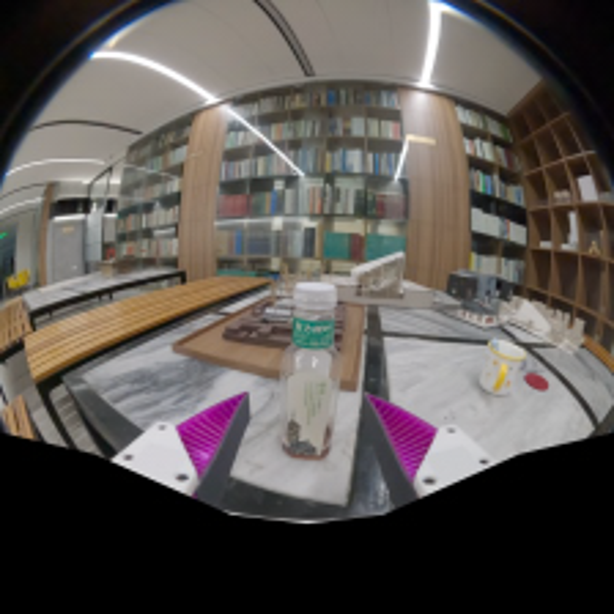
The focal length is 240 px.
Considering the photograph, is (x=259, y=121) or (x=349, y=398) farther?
(x=259, y=121)

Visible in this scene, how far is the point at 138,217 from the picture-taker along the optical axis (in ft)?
10.198

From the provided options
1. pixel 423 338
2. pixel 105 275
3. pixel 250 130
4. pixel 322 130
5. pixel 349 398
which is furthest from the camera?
pixel 250 130

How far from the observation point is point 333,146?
2.292 m

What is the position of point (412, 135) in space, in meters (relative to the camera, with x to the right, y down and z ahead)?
(1.181, -1.917, 1.971)

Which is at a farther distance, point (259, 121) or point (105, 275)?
point (259, 121)

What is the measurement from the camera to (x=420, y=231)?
2243 millimetres

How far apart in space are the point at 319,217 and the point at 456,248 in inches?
61.06

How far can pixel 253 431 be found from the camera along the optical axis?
292 millimetres

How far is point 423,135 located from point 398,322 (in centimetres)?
248.5

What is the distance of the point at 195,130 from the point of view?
2.530m

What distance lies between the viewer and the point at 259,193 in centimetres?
257.6

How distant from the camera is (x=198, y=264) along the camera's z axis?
117.21 inches

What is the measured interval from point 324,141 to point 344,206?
0.838 m

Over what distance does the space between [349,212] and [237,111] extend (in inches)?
86.74

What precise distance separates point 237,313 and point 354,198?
6.781 feet

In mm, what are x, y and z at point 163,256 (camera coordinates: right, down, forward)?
(-2194, -760, 3114)

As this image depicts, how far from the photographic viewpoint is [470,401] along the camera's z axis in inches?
13.36

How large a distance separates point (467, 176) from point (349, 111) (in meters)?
1.552

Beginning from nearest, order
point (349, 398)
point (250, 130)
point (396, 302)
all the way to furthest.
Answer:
point (349, 398) < point (396, 302) < point (250, 130)

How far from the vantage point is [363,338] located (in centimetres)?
64.7

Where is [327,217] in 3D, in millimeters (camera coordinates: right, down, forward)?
(217, -953, 2465)
